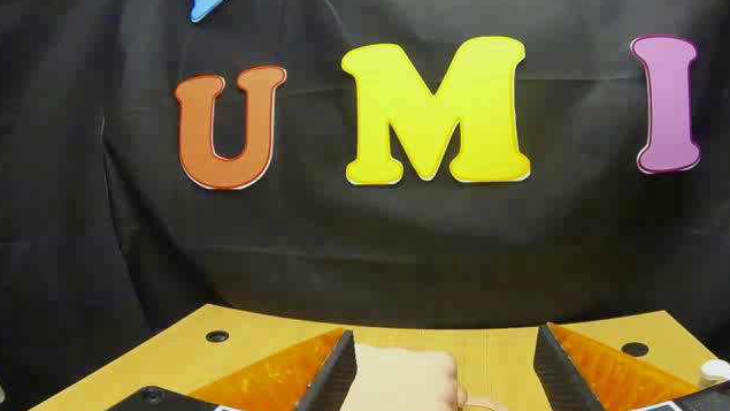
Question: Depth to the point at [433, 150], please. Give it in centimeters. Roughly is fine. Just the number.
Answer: 59

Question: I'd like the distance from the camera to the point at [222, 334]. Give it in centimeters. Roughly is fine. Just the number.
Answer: 67

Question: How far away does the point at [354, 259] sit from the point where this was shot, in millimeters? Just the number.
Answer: 685

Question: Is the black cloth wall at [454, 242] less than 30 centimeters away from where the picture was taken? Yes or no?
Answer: No

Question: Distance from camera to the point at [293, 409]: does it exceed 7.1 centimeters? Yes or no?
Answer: Yes

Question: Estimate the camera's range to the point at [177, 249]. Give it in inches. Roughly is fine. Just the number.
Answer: 31

